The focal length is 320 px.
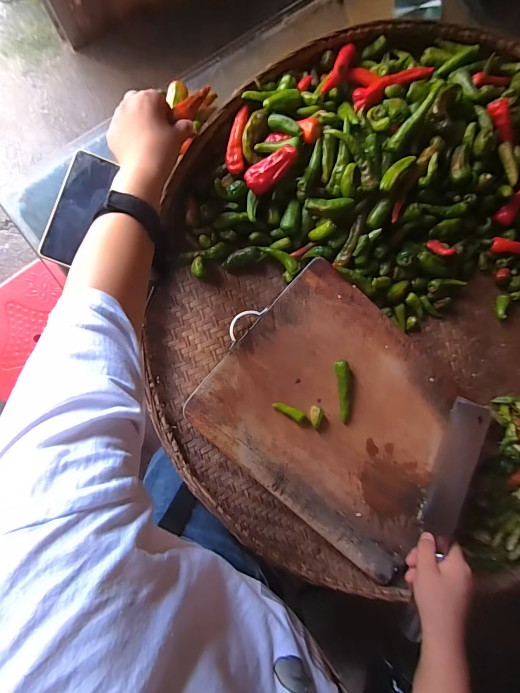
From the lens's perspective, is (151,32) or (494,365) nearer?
(494,365)

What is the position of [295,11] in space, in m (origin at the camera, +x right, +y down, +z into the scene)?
(0.054, -0.505, 0.485)

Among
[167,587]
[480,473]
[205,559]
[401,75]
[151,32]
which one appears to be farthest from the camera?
[151,32]

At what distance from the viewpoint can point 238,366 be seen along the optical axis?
438 mm

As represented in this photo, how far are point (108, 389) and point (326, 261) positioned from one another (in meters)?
0.341

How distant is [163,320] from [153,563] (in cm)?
33.3

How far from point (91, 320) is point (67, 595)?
158 millimetres

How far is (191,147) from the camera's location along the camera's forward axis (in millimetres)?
418

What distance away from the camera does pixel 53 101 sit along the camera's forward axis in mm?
1079

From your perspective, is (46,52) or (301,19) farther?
(46,52)

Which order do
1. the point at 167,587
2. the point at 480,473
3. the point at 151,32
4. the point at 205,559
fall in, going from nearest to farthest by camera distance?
the point at 167,587 → the point at 205,559 → the point at 480,473 → the point at 151,32

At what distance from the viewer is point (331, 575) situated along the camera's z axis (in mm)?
457

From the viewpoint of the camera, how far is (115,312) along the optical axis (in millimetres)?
242

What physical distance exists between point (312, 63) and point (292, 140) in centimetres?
13.8

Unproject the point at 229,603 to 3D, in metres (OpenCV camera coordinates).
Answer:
(-0.021, 0.174, 0.218)

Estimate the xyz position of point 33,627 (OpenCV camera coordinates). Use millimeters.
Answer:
(-83, 103, 118)

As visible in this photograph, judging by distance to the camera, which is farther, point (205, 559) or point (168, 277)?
point (168, 277)

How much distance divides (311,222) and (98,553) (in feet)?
1.396

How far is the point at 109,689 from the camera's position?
4.65 inches

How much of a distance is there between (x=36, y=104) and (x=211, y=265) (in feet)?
3.712

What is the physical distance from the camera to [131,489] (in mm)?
182

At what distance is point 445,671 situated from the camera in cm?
32.5

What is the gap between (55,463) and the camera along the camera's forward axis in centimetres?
16.3
